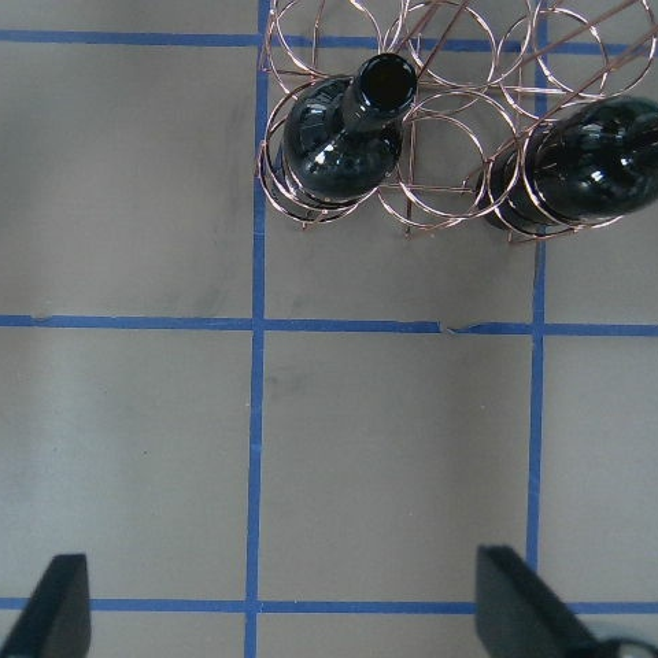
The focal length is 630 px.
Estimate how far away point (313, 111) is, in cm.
35.9
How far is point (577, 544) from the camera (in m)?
0.540
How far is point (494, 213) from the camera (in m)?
0.512
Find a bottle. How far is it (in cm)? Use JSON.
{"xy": [594, 165], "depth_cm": 37.2}
